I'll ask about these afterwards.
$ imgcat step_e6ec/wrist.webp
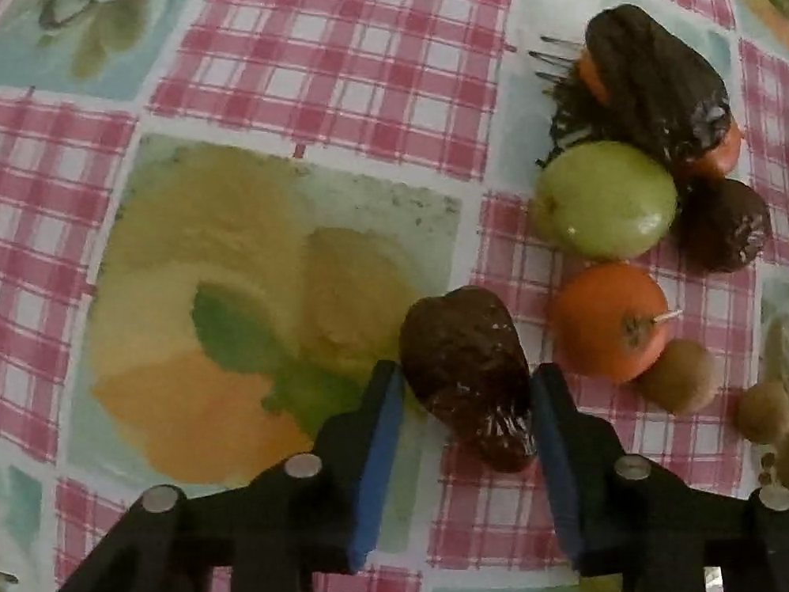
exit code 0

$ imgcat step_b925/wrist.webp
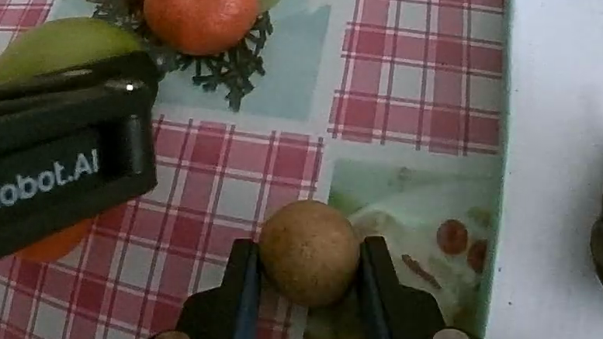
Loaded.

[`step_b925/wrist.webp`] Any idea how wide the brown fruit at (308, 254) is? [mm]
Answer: 24mm
